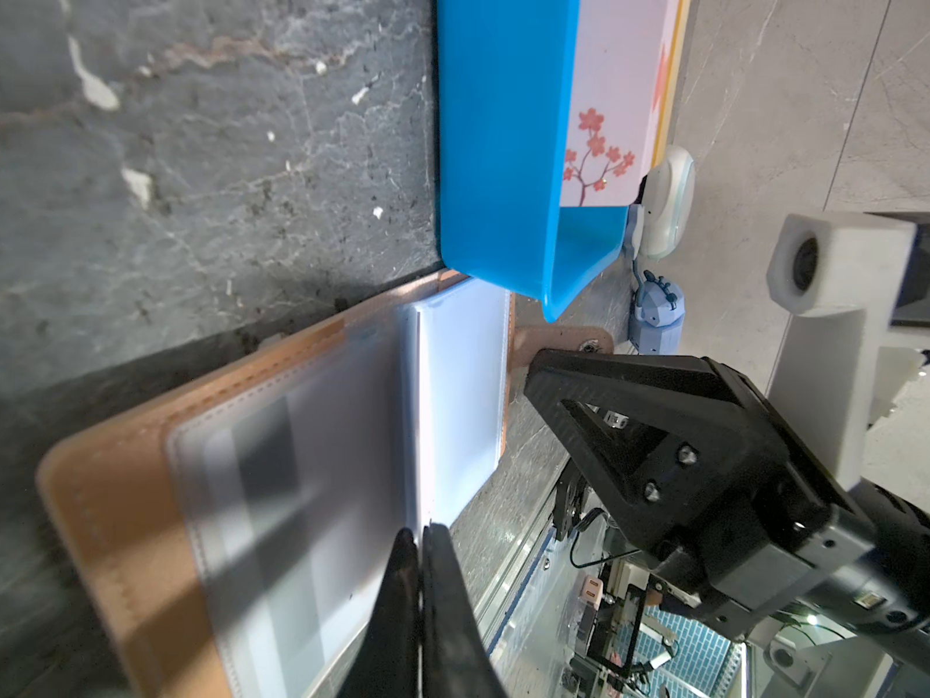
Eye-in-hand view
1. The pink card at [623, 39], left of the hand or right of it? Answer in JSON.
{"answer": "right"}
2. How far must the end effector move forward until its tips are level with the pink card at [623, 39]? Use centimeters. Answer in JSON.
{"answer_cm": 5.5}
